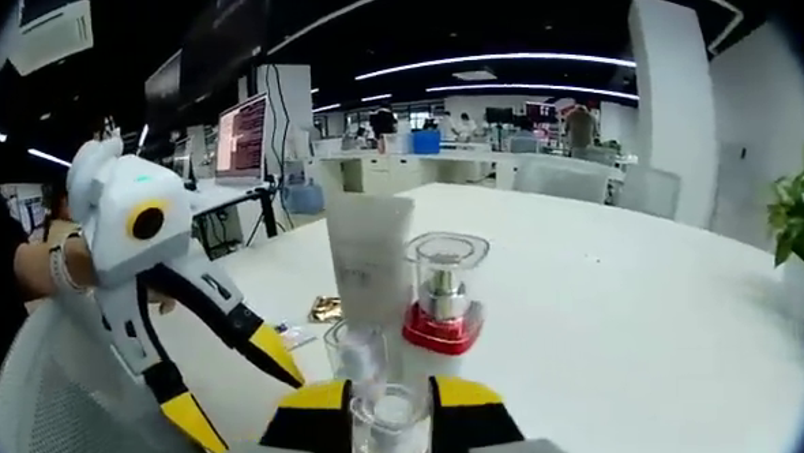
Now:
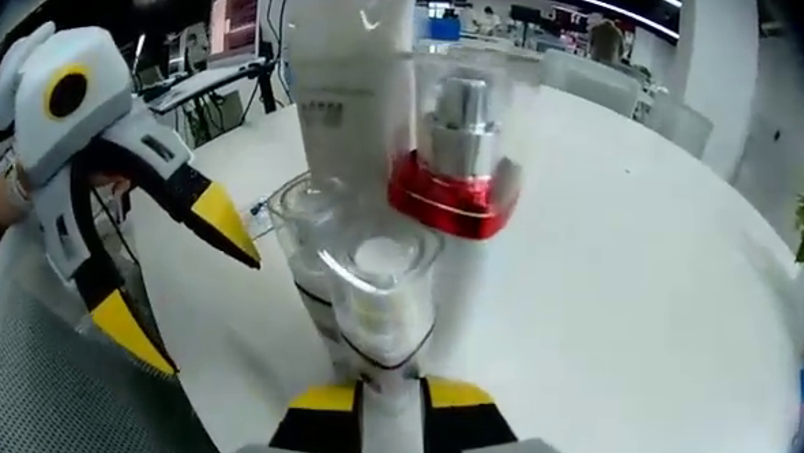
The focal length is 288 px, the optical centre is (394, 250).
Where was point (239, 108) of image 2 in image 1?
[238, 223]
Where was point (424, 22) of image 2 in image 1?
[406, 138]
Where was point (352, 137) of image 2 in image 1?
[376, 294]
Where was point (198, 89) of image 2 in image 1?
[211, 207]
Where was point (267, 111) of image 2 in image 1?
[269, 233]
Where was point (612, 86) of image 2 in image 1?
[583, 174]
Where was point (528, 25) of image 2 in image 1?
[502, 126]
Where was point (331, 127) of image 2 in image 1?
[362, 287]
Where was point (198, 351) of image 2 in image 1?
[234, 443]
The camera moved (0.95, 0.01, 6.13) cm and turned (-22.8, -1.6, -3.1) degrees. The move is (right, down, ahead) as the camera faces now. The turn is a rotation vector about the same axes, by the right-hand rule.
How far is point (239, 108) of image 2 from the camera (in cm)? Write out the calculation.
In image 1: (238, 223)
Lens distortion: too large to triangulate
Estimated depth ≈ 157.3 cm
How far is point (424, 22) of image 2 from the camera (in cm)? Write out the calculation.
In image 1: (406, 138)
Lens distortion: too large to triangulate
Estimated depth ≈ 215.1 cm
